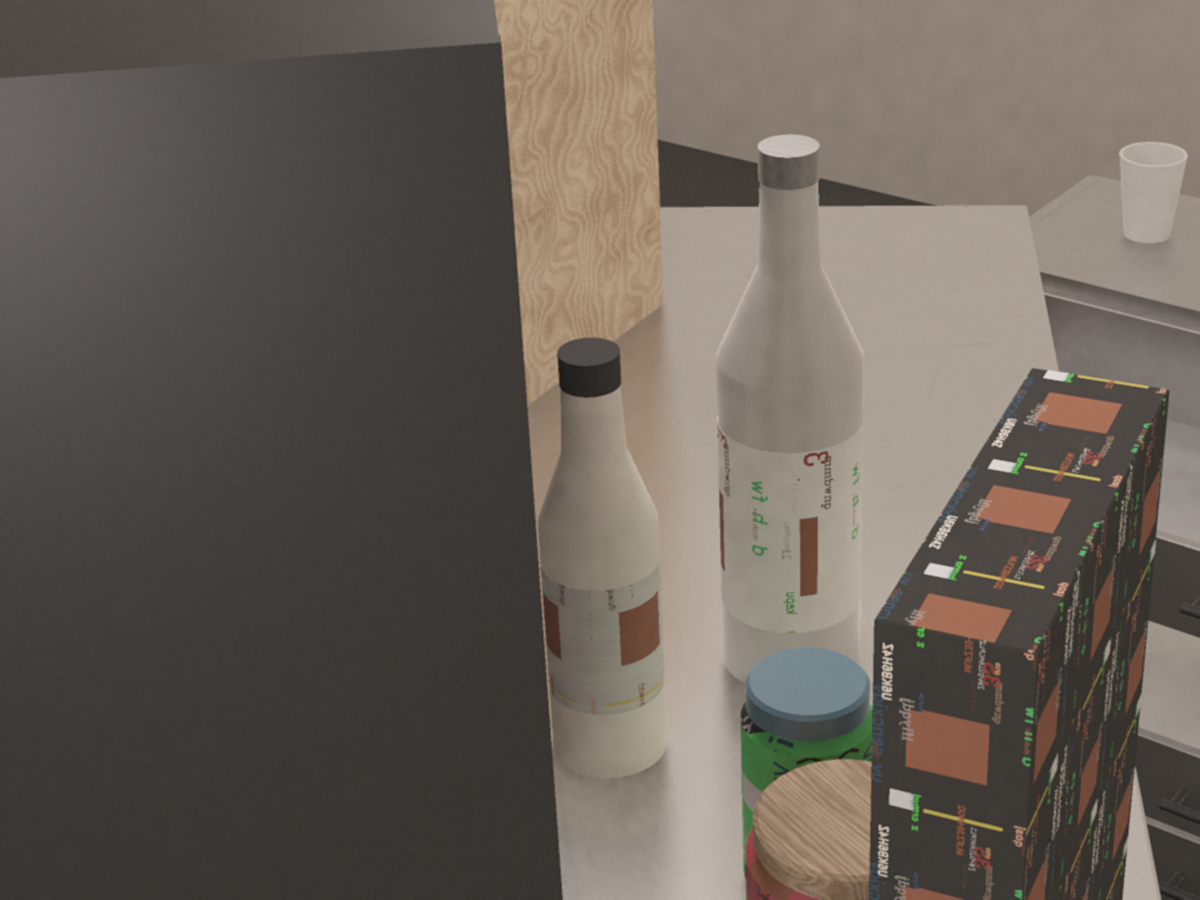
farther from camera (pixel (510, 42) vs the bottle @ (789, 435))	pixel (510, 42)
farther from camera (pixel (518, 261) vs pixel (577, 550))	pixel (518, 261)
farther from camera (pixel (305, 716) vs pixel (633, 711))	pixel (633, 711)
